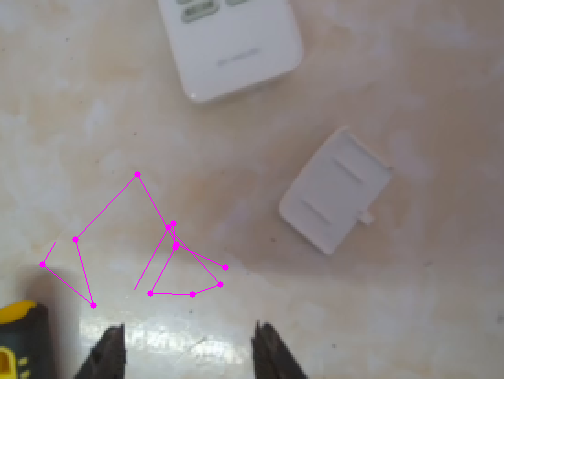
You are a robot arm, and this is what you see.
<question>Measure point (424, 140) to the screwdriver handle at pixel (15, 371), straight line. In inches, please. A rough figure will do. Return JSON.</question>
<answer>{"estimate_in": 8}</answer>
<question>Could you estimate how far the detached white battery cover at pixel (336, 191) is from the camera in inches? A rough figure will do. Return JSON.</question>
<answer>{"estimate_in": 6}</answer>
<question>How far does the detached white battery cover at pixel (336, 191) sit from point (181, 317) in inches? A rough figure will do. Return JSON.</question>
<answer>{"estimate_in": 4}</answer>
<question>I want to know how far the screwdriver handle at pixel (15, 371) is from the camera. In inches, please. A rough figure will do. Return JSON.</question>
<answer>{"estimate_in": 5}</answer>
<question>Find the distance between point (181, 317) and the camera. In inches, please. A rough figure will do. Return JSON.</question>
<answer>{"estimate_in": 6}</answer>
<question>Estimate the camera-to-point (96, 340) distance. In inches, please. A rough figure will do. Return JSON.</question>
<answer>{"estimate_in": 6}</answer>
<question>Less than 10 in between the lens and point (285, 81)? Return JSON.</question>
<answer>{"estimate": true}</answer>
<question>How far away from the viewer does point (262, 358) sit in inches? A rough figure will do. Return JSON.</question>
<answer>{"estimate_in": 4}</answer>
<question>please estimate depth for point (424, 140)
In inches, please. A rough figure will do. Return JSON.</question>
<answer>{"estimate_in": 7}</answer>
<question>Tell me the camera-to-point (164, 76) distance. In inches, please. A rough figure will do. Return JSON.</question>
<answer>{"estimate_in": 6}</answer>
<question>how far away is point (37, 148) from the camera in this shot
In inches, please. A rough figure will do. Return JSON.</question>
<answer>{"estimate_in": 5}</answer>
